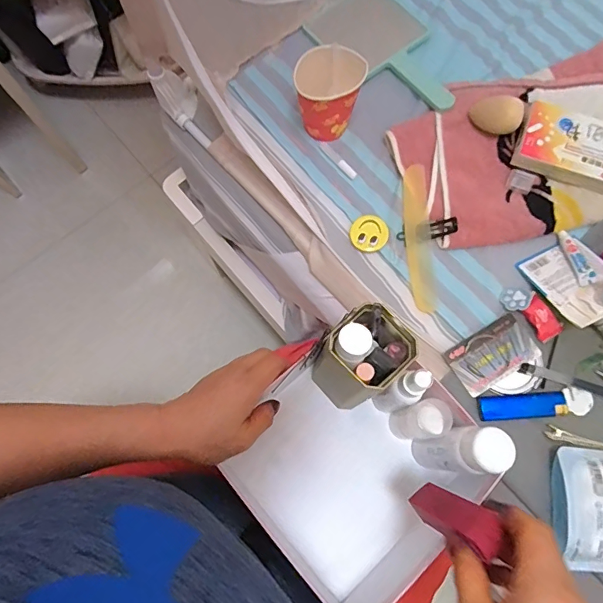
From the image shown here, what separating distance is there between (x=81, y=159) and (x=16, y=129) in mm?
186

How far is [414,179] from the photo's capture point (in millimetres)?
510

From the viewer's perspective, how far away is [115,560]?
232 mm

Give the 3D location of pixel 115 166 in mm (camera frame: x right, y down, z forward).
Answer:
(-455, -330, 1102)

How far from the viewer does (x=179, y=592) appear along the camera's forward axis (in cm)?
23.4

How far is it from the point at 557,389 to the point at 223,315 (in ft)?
2.19

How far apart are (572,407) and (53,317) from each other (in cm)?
99.9

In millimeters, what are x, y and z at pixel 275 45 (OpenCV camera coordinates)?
(-34, -329, 577)

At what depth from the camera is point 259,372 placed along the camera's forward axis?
0.40 metres

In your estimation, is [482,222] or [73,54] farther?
[73,54]

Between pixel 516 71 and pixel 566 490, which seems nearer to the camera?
pixel 566 490

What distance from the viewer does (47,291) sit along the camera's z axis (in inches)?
40.64

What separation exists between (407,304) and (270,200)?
198 mm

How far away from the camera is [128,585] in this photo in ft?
0.73

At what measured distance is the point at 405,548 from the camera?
45.2 cm

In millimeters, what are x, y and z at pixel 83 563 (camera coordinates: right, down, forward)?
(-108, 131, 223)

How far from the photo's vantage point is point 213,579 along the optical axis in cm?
24.9

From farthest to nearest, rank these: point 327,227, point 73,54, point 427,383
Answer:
point 73,54 → point 327,227 → point 427,383

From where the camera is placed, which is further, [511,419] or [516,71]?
[516,71]

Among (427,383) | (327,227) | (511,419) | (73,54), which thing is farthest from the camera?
(73,54)

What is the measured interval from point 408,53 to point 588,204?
0.28 meters

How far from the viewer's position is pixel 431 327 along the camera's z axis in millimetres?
483

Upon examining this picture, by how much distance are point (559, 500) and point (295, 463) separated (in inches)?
10.03
